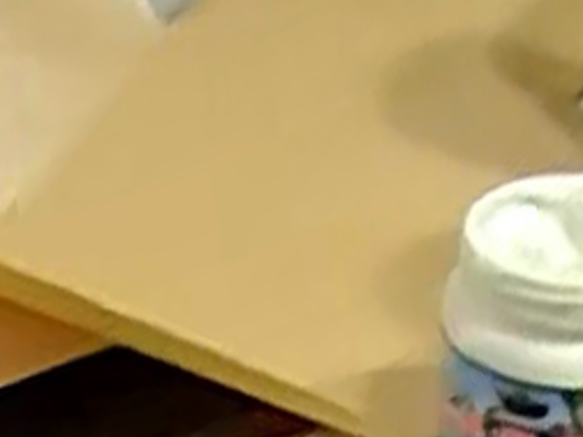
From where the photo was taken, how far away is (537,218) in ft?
1.72

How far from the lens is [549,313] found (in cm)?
48.3

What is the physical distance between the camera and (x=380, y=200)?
0.77 metres

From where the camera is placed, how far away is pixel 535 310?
48.3cm

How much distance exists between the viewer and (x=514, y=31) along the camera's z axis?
0.72 m

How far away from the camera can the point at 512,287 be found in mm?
483
